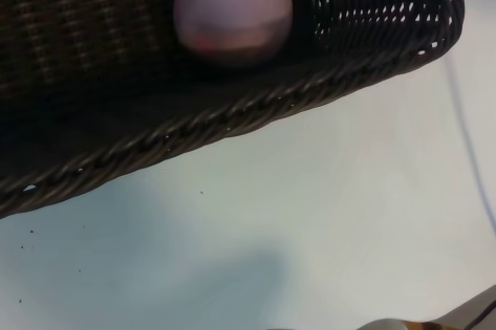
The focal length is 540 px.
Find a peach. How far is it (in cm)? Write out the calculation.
Position in the image: (233, 5)
Opposite edges: (173, 6), (292, 6)
Span in the image = 292 - 173 = 119 px
Actual span ≈ 6.9 cm
Distance from the camera = focal length * actual span / span in the image = 540 * 6.9 / 119 = 31.3 cm
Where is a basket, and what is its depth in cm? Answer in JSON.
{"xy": [119, 152], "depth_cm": 24.2}
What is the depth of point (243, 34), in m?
0.308
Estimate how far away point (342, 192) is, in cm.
39.3
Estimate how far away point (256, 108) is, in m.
0.263
